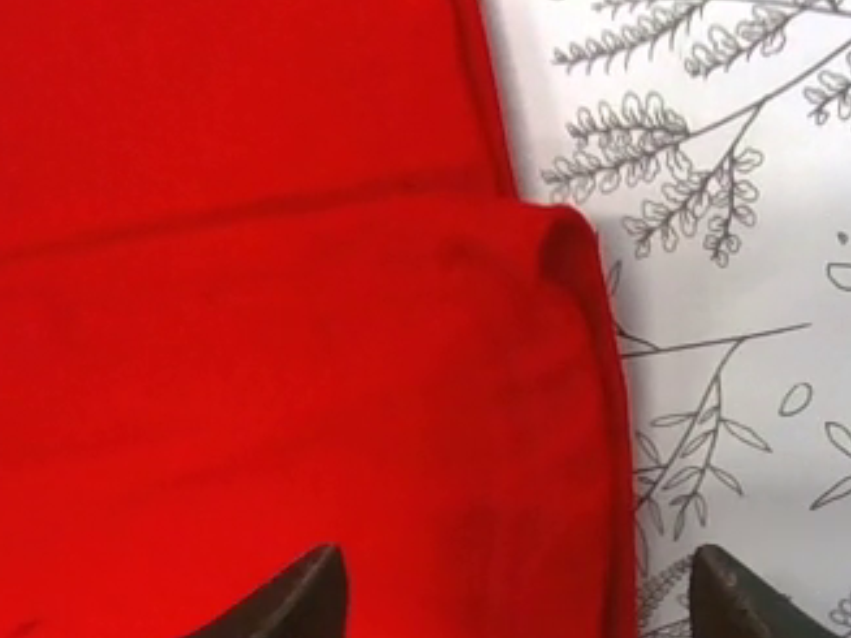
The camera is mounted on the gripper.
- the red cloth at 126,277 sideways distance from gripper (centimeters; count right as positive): -7.7
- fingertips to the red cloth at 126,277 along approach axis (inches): 2.8
